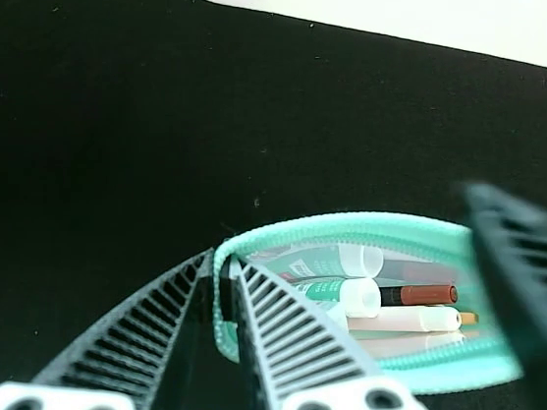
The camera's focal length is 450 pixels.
Length of the straight line joining the surface at (199, 153) and the surface at (265, 361)? About 18.9 centimeters.
Give me the range from the camera to the surface at (265, 361). Somewhere near 9.2 centimeters.
How far does the surface at (243, 265) sit from the surface at (321, 40)? That's roughly 19.6 centimeters.
How far into the scene is the surface at (199, 153), counting from the camera? Roughly 26.5 centimeters.
Which has the larger depth value, the surface at (344, 371) or the surface at (321, 40)? The surface at (321, 40) is deeper.
From where the camera sits, does the surface at (243, 265) lie nearer than the surface at (58, 382)? no
Depth of the surface at (396, 389) from the viewer? 8.1 centimeters, roughly.
